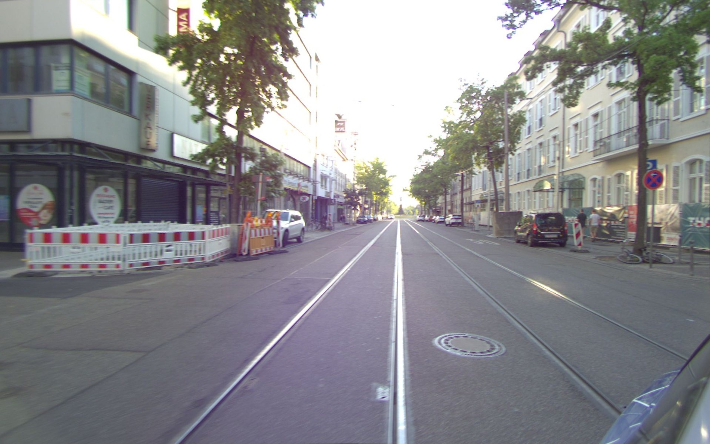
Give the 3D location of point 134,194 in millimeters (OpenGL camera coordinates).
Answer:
(-8853, 925, -15094)

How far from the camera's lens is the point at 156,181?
1657cm

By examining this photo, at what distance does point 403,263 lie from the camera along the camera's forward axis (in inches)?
429

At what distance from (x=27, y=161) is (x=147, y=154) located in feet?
14.3

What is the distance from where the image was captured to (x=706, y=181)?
15367 millimetres

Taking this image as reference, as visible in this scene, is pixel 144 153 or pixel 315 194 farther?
pixel 315 194

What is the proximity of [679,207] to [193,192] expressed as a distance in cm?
2338

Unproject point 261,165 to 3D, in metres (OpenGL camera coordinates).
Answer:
(-3.57, 2.01, -14.73)

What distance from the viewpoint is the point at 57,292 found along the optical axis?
6837 mm

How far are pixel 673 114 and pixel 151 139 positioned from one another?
76.2 ft

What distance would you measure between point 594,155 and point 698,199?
26.8 feet

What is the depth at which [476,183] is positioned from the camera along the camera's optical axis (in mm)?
60562

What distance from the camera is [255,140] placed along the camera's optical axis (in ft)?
89.1

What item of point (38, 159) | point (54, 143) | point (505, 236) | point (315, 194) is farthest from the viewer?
point (315, 194)

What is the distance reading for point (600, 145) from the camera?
23031mm

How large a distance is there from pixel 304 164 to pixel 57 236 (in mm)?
31949

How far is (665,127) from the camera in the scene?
57.4 ft

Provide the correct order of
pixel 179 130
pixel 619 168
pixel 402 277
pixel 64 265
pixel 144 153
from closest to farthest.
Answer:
pixel 402 277 < pixel 64 265 < pixel 144 153 < pixel 179 130 < pixel 619 168

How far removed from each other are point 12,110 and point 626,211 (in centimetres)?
2653

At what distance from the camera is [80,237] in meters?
9.09

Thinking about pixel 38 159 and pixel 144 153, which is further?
pixel 144 153

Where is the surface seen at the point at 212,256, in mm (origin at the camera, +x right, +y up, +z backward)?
(-4203, -1148, -11155)

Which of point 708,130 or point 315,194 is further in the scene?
point 315,194
